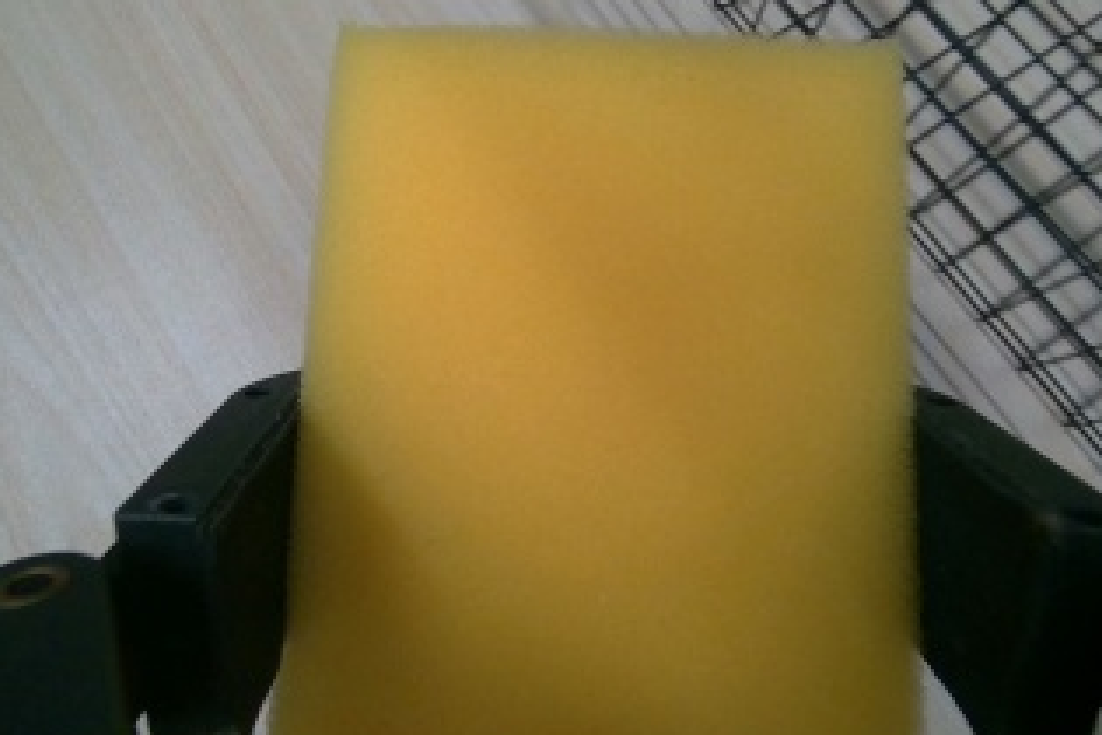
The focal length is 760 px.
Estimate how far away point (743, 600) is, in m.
0.072
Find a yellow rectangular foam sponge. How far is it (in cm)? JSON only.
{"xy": [599, 561], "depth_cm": 7.3}
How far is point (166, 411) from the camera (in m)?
0.169
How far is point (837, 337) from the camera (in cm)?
7.5
